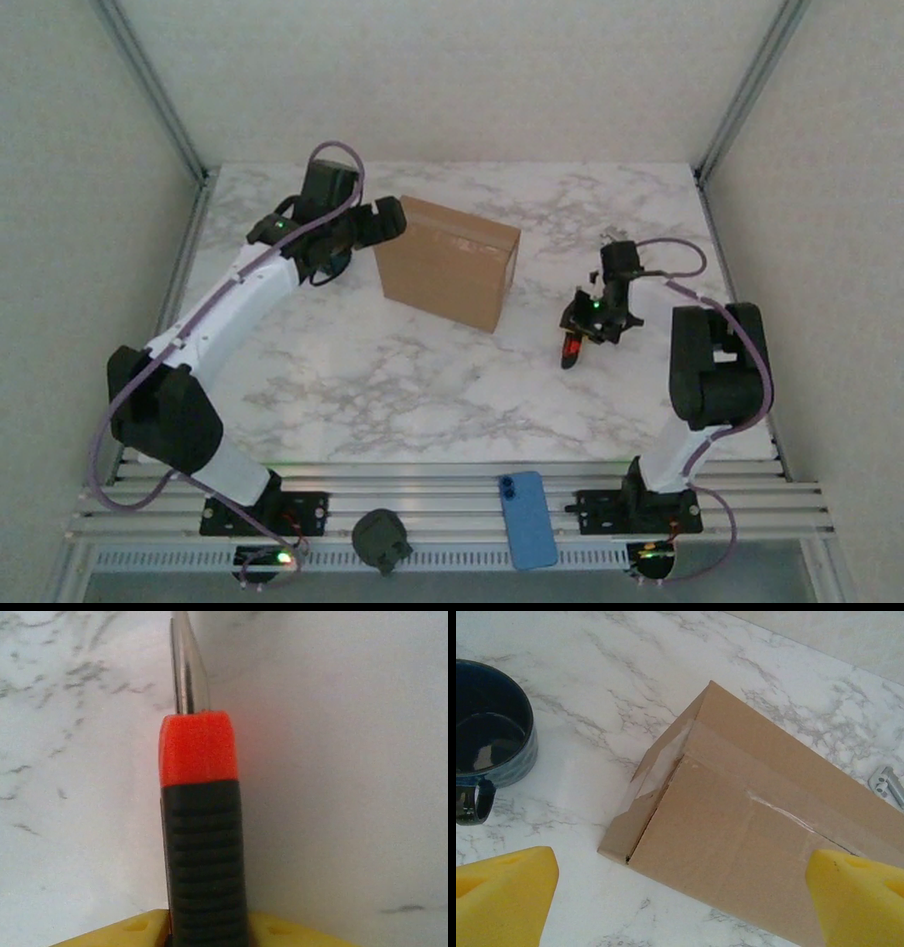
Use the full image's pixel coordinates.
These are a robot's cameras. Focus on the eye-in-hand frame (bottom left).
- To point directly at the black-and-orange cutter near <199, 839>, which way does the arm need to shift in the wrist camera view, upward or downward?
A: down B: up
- B
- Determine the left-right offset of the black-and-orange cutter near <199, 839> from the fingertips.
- 0.2 centimetres left
